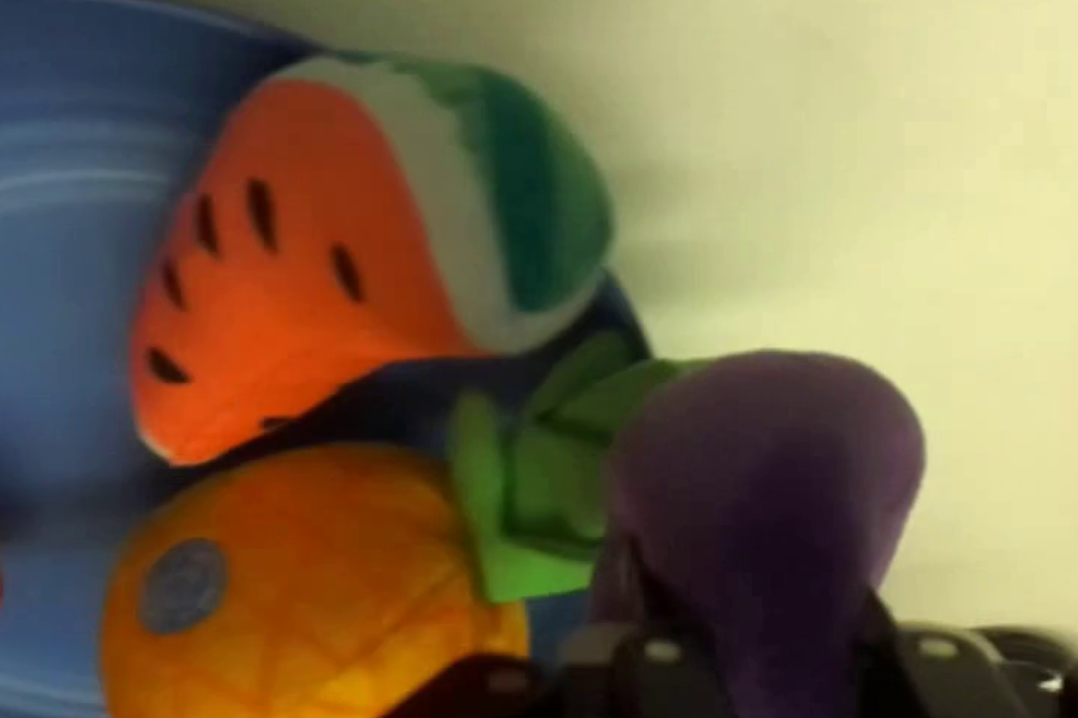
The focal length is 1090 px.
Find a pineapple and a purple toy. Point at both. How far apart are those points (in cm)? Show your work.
Pineapple: pixel (288, 620), depth ≈ 22.4 cm
Purple toy: pixel (780, 487), depth ≈ 14.5 cm
Offset in the image plane ≈ 8.8 cm
Depth offset = 22.4 − 14.5 = 7.9 cm
Distance = √(offset in the image plane² + depth offset²) = √(8.8² + 7.9²) = 11.8 cm
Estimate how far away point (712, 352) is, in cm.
28.5
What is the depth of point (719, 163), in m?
0.249
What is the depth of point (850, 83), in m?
0.242
